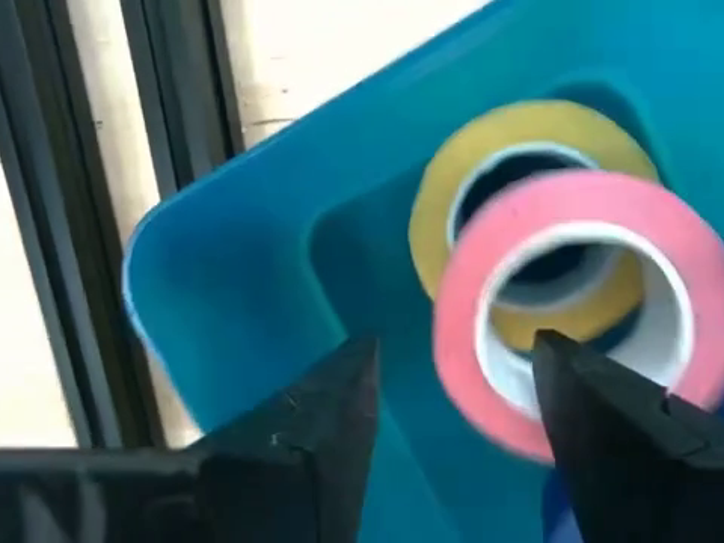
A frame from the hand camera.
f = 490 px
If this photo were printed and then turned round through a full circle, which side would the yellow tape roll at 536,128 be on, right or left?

Right

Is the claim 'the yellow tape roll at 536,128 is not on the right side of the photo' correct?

No

